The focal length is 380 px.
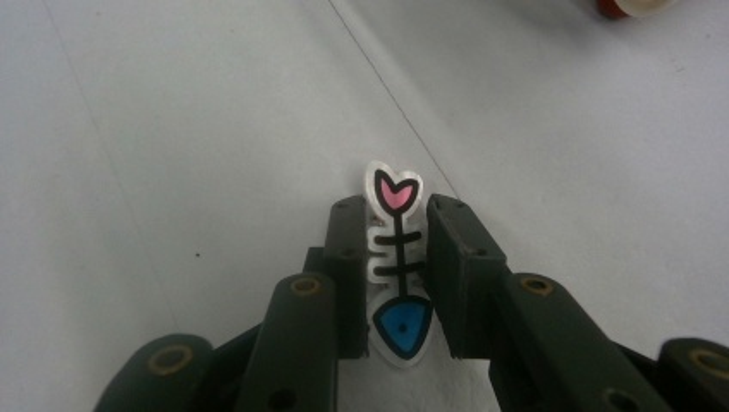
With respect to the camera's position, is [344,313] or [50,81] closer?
[344,313]

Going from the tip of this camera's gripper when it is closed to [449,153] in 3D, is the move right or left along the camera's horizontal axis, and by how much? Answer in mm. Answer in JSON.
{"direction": "right", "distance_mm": 19}

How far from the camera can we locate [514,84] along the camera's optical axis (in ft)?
0.408

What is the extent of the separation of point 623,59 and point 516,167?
2.17 inches

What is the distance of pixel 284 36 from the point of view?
0.132 meters

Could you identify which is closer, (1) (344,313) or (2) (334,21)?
(1) (344,313)

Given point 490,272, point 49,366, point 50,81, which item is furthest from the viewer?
point 50,81

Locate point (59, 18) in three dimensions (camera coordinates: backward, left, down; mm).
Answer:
(-137, 113, -69)

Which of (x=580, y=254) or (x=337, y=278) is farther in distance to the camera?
(x=580, y=254)

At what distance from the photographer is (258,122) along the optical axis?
0.125m

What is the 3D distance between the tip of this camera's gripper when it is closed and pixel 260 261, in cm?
4.2

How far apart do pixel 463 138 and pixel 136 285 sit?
0.112 meters

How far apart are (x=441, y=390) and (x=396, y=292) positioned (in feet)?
0.122

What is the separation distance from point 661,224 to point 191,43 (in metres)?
0.166

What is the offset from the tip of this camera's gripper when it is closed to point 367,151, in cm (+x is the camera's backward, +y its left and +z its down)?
(-0.8, 0.8, -2.4)

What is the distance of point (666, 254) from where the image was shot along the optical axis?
0.361ft

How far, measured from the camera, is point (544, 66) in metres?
0.126

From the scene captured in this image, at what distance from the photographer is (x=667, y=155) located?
0.117 metres

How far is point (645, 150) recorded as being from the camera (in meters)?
0.118

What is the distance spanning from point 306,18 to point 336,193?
0.218 ft

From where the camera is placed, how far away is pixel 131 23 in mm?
136

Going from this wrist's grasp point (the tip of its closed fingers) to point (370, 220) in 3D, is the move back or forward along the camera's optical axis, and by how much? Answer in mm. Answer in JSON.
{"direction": "back", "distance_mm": 18}

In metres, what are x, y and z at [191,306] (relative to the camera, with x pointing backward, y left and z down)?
(-0.112, 0.052, 0.030)

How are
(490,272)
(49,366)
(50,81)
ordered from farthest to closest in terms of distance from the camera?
(50,81)
(49,366)
(490,272)

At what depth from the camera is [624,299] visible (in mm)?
108

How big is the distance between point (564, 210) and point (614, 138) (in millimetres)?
30

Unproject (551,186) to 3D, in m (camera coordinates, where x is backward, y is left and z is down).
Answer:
(-0.116, -0.058, -0.006)
